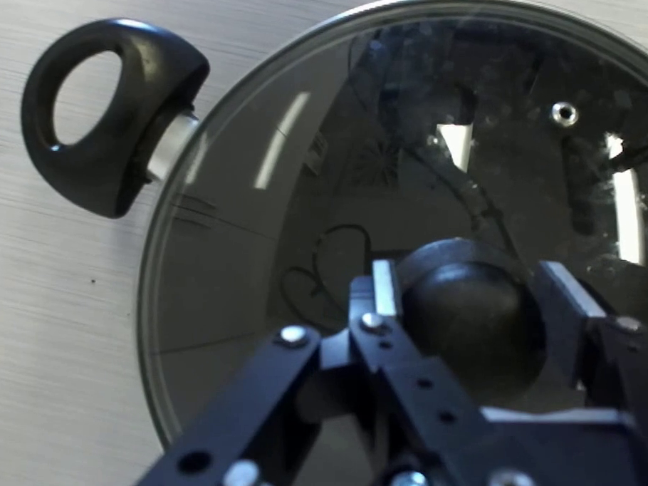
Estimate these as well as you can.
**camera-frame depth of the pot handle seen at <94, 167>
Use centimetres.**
roughly 23.0 centimetres

